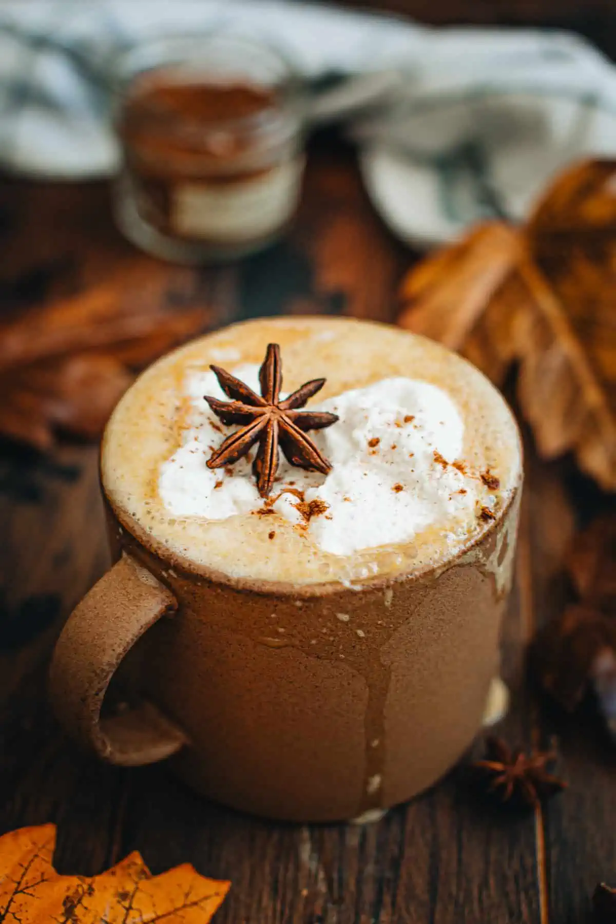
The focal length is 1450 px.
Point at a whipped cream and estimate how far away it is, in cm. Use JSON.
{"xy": [363, 461], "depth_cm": 29.4}
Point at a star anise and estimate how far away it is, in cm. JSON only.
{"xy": [269, 421], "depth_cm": 29.6}
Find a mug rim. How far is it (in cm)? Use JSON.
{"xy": [313, 588], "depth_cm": 27.1}
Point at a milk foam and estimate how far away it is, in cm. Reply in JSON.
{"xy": [355, 472], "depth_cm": 29.2}
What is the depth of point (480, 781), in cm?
32.9
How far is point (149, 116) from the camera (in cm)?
46.4
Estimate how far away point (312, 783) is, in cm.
30.5
